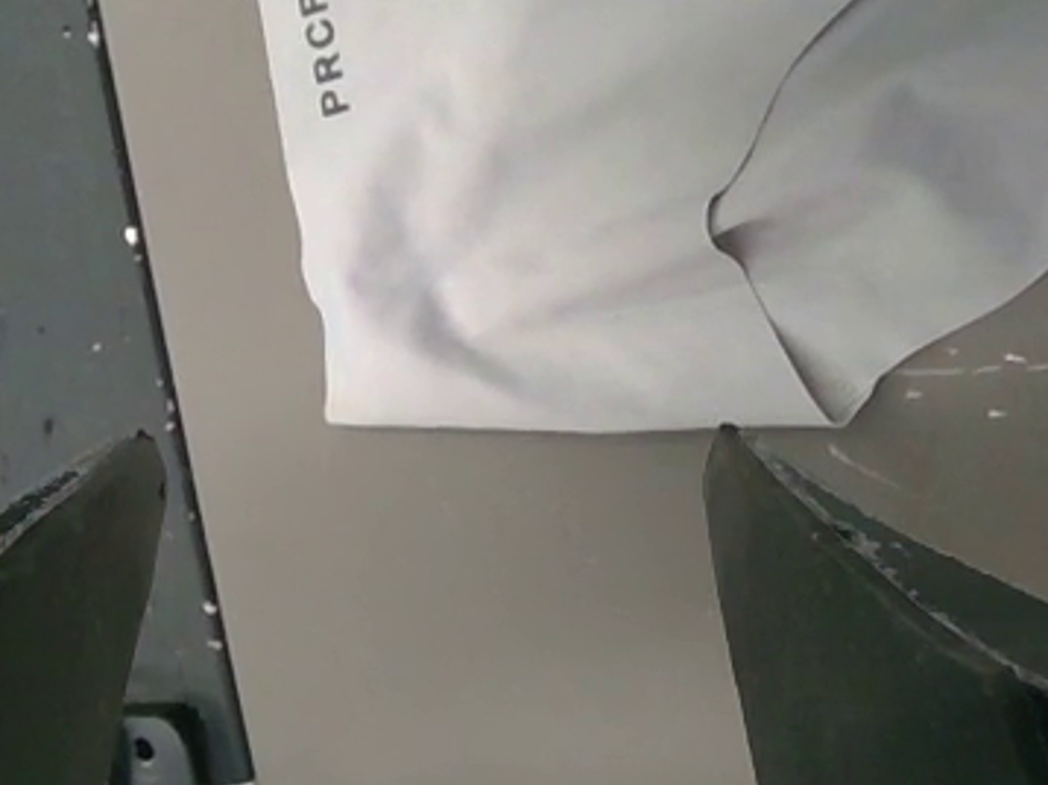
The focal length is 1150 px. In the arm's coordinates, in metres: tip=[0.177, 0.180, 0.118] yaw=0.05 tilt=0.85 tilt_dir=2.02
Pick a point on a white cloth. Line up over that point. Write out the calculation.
White cloth: pixel (686, 103)
Spot straight below the gripper: (645, 352)
Gap right in the image ≈ 0.008 m
Gap up in the image ≈ 0.054 m
Image right, in the arm's axes = (cos(yaw), sin(yaw)) = (cos(0.05), sin(0.05)) = (0.999, 0.050)
Image up, in the arm's axes = (-sin(yaw), cos(yaw)) = (-0.050, 0.999)
Move = gap right × image right + gap up × image up = 0.008 × (0.999, 0.050) + 0.054 × (-0.050, 0.999) = (0.005, 0.054) m
Goal = tip + move = (0.177, 0.180) + (0.005, 0.054) = (0.182, 0.234) m
Length of the move = √(0.005² + 0.054²) = 0.054 m
Lined up already (within 0.02 m)? 0.054 ≥ 0.02, so no
